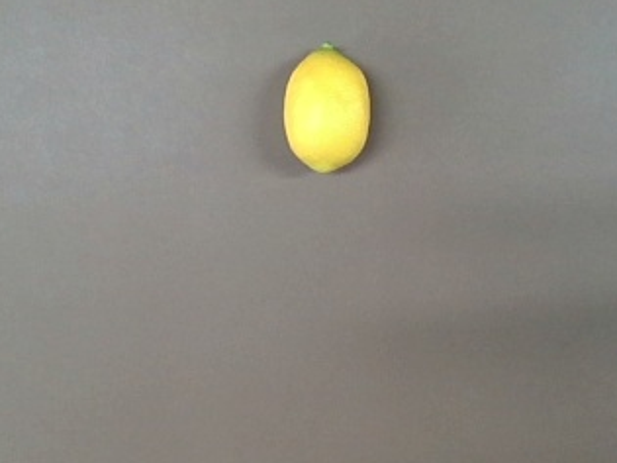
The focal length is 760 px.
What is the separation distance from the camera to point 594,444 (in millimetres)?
628

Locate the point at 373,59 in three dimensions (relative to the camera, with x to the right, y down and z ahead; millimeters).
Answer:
(49, -131, 593)

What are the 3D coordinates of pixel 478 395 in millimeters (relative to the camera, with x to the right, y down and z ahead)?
(139, 134, 623)

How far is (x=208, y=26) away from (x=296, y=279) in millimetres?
209

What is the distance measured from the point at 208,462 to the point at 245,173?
9.56 inches

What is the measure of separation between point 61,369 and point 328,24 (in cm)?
35.1

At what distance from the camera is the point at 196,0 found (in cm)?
58.7

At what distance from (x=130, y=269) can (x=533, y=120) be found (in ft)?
1.112

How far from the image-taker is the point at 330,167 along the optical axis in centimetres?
56.6

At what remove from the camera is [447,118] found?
0.599 m

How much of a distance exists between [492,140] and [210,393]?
0.304 meters

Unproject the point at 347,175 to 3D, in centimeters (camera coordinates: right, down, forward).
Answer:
(3.0, -4.3, 60.3)

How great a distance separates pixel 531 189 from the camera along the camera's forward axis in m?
0.605

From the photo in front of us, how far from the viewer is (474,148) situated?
0.601 m

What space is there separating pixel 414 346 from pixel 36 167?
0.336 meters

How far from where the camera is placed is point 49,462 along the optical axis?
24.66 inches

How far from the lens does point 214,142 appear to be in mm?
599

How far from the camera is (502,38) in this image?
1.944 ft
